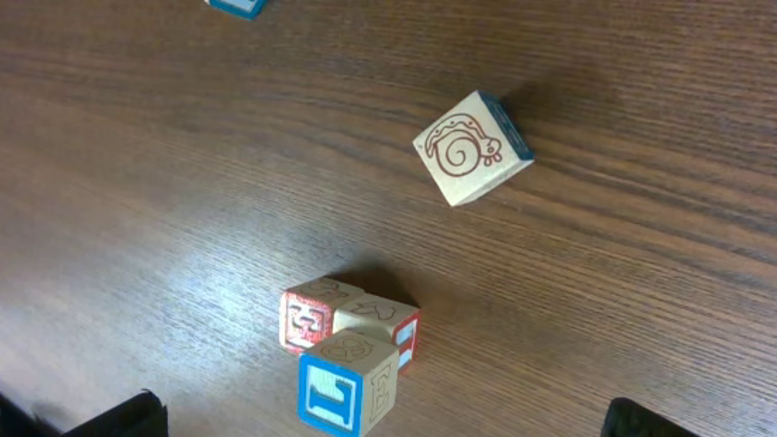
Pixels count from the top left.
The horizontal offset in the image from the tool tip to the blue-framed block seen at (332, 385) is 20 millimetres to the left.
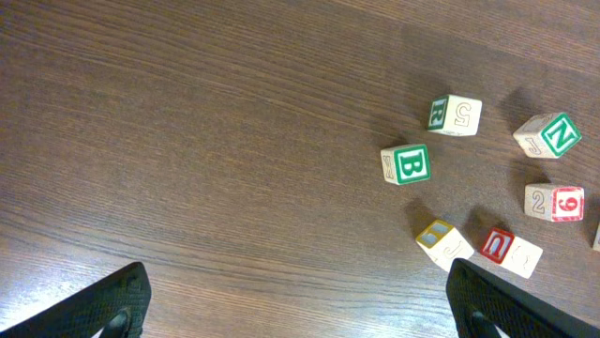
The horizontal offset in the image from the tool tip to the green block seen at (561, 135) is 229 millimetres to the right.
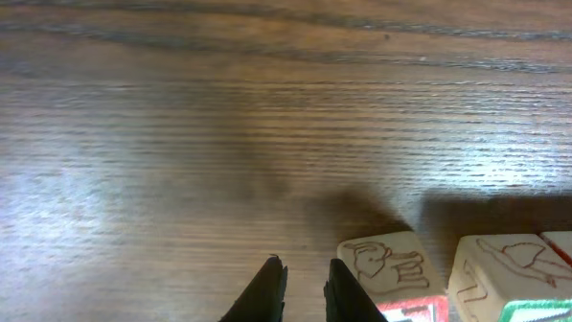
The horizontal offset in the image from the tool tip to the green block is 67 millimetres to the right.
